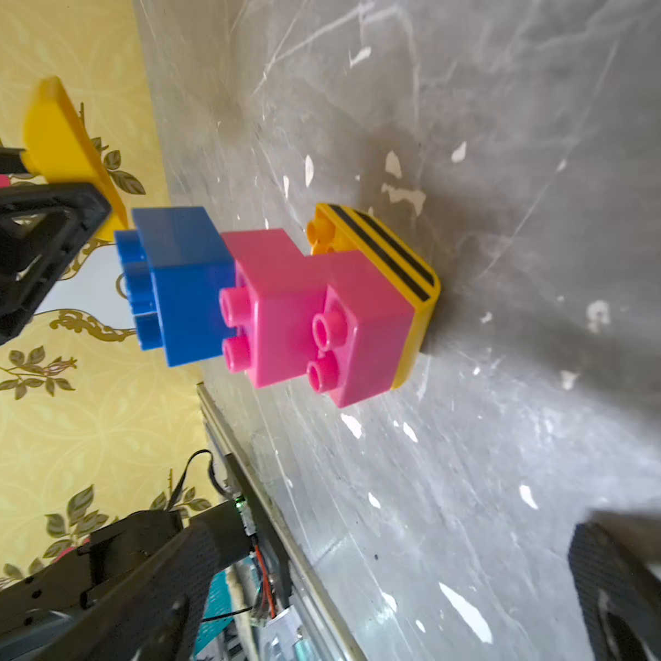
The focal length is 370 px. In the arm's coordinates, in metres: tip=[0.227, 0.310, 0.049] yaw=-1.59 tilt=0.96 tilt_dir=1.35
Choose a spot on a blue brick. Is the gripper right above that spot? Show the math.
Blue brick: pixel (177, 260)
Going straight down, the gripper lands at: (498, 478)
Gap right in the image ≈ -0.050 m
Gap up in the image ≈ 0.064 m
Image right, in the arm's axes = (cos(yaw), sin(yaw)) = (cos(-1.59), sin(-1.59)) = (-0.019, -1.000)
Image up, in the arm's axes = (-sin(yaw), cos(yaw)) = (1.000, -0.019)
Move = gap right × image right + gap up × image up = -0.050 × (-0.019, -1.000) + 0.064 × (1.000, -0.019) = (0.065, 0.049) m
New position = tip + move = (0.227, 0.310) + (0.065, 0.049) = (0.292, 0.359) m
Length of the move = √(0.065² + 0.049²) = 0.081 m
Lined up (within 0.02 m)? 0.081 ≥ 0.02, so no
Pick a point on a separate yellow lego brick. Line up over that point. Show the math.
Separate yellow lego brick: pixel (59, 155)
Going straight down, the gripper lands at: (498, 478)
Gap right in the image ≈ -0.158 m
Gap up in the image ≈ 0.096 m
Image right, in the arm's axes = (cos(yaw), sin(yaw)) = (cos(-1.59), sin(-1.59)) = (-0.019, -1.000)
Image up, in the arm's axes = (-sin(yaw), cos(yaw)) = (1.000, -0.019)
Move = gap right × image right + gap up × image up = -0.158 × (-0.019, -1.000) + 0.096 × (1.000, -0.019) = (0.099, 0.156) m
New position = tip + move = (0.227, 0.310) + (0.099, 0.156) = (0.326, 0.466) m
Length of the move = √(0.099² + 0.156²) = 0.185 m
Lined up already (within 0.02 m)? 0.185 ≥ 0.02, so no
